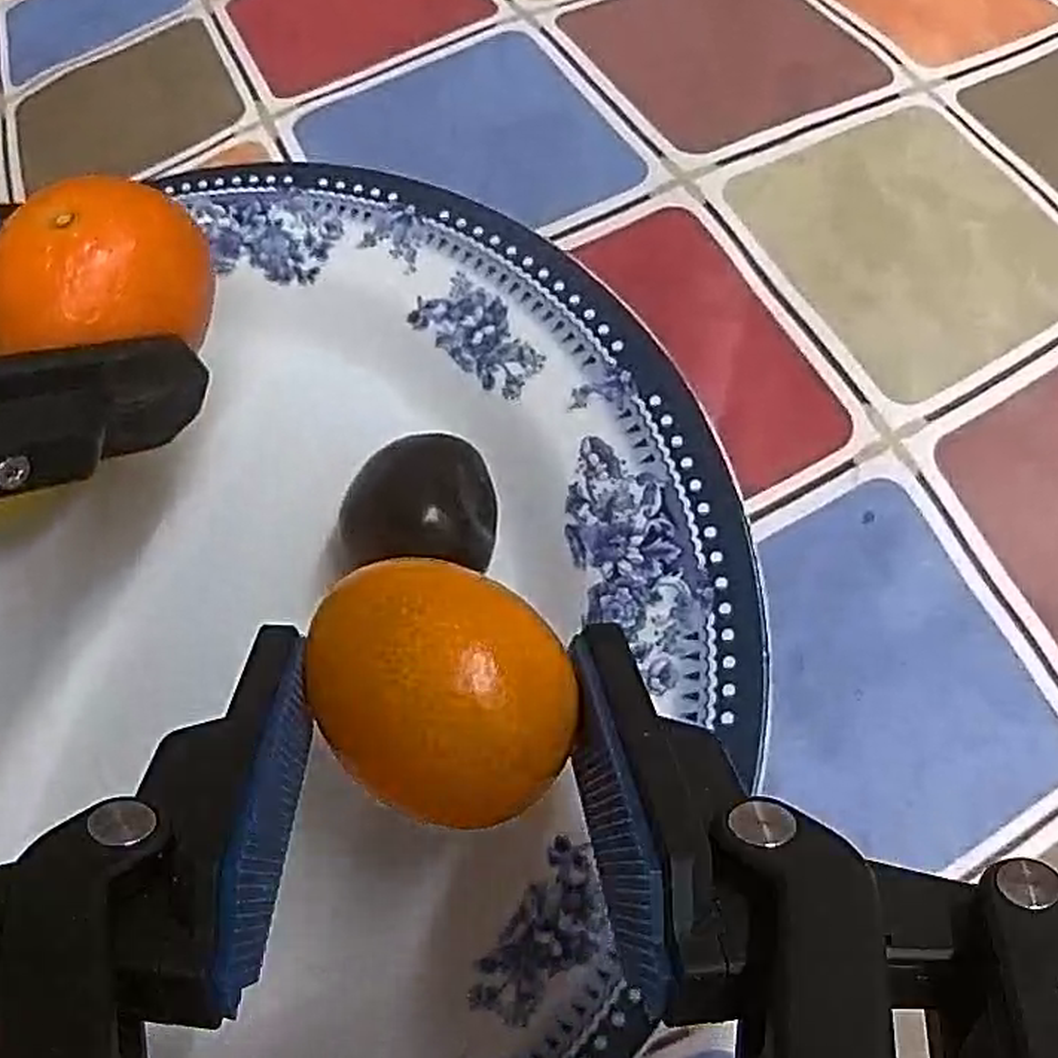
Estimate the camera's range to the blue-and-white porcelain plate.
Approximately 11.4 centimetres.
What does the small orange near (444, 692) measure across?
Probably around 3.4 centimetres.
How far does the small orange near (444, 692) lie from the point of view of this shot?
Looks like 9.8 centimetres.
